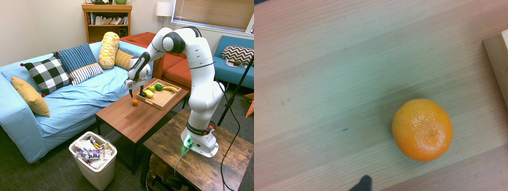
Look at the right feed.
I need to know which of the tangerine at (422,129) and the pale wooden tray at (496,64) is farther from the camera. the pale wooden tray
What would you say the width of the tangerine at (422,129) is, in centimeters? approx. 4.8 cm
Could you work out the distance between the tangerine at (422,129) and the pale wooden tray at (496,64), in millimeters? approx. 96 mm
